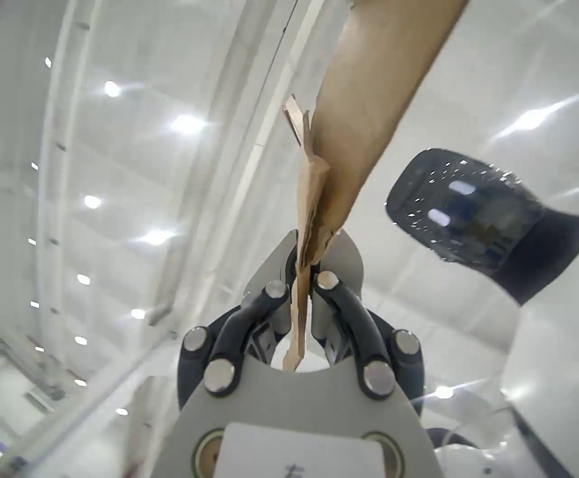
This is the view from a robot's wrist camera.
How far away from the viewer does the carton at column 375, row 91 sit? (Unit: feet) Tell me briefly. The depth is 0.2 feet.
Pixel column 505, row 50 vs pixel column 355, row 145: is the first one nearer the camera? No.
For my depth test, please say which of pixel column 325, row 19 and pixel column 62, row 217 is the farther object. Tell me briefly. Pixel column 62, row 217.
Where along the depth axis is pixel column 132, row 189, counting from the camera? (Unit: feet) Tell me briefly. The camera is 11.3 feet from pixel column 132, row 189.
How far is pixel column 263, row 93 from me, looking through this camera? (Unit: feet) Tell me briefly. It's about 10.7 feet away.
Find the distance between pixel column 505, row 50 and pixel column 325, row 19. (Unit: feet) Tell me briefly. 7.6 feet
